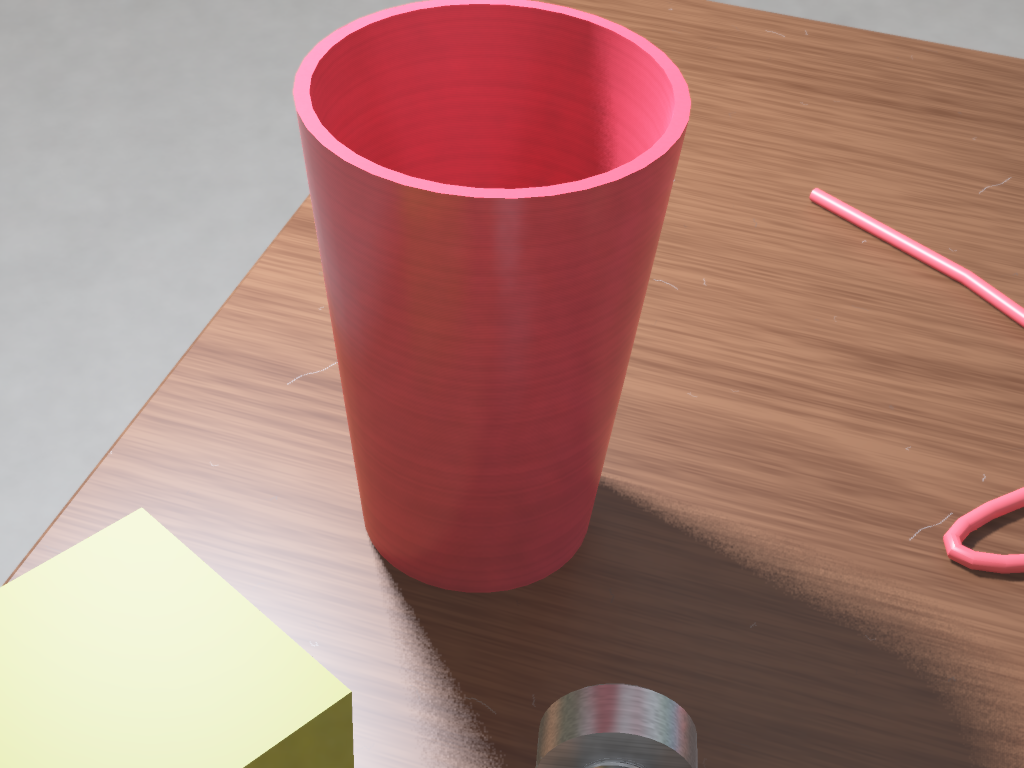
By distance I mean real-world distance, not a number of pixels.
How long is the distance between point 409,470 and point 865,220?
196mm

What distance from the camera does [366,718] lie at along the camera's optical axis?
0.337 m

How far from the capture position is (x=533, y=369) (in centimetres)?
31.7

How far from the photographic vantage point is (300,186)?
1757mm

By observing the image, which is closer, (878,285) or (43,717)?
(43,717)

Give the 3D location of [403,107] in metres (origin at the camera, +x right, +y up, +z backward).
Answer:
(-0.023, 0.058, -0.347)

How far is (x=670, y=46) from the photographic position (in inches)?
22.15

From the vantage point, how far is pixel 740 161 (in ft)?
1.665

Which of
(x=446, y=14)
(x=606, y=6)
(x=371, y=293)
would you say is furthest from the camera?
(x=606, y=6)

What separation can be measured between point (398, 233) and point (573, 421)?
0.201 feet

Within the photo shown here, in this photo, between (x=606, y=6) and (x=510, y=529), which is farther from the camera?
(x=606, y=6)

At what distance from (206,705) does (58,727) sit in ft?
0.076

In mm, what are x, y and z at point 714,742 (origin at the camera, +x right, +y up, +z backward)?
(41, -73, -336)

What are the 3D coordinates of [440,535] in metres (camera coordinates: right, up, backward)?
(-0.015, -0.032, -0.352)

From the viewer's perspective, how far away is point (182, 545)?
292mm

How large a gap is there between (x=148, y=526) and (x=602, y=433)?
10.1 centimetres

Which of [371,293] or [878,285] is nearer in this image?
[371,293]

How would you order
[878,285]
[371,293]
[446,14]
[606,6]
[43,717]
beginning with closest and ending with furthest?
[43,717] → [371,293] → [446,14] → [878,285] → [606,6]

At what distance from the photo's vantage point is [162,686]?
26.7 cm

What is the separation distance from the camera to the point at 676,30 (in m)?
0.572

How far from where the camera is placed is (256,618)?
0.279m

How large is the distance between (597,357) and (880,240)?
0.595ft
